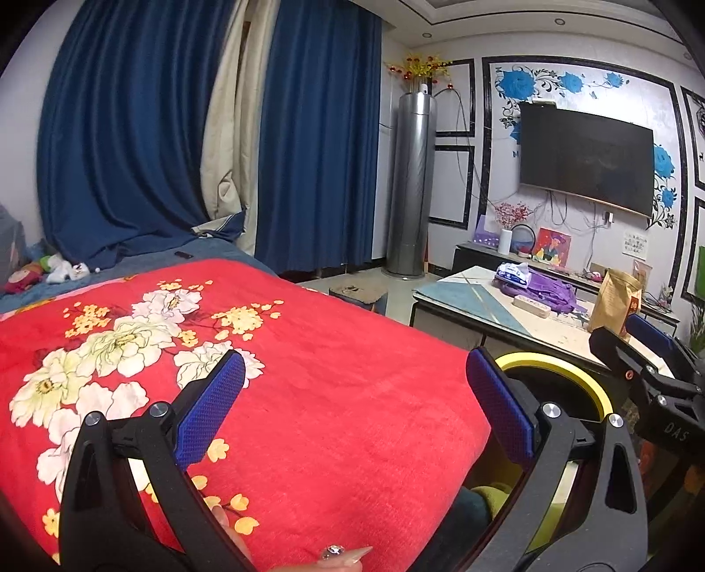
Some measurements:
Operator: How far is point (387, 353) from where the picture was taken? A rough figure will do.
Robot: About 0.4 m.
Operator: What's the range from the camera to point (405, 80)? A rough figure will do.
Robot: Close to 2.3 m.
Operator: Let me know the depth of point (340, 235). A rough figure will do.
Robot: I'd estimate 2.3 m.
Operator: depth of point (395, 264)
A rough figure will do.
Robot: Close to 2.6 m.
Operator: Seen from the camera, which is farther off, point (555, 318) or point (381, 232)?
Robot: Point (381, 232), I'd say.
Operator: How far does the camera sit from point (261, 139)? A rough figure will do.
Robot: Around 1.7 m.
